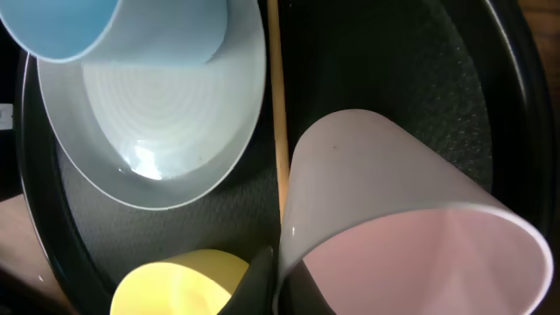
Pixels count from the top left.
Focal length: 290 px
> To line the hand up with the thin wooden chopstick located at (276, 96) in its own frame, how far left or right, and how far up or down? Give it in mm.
1 to the left; 33 up
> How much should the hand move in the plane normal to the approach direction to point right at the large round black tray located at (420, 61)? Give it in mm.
73 to the right; 55 up
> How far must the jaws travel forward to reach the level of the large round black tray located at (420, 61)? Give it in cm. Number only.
8.1
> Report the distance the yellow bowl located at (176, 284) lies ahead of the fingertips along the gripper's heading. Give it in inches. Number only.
2.4
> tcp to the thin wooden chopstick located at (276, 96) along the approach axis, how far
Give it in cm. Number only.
9.8
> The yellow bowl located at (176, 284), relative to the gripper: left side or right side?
left
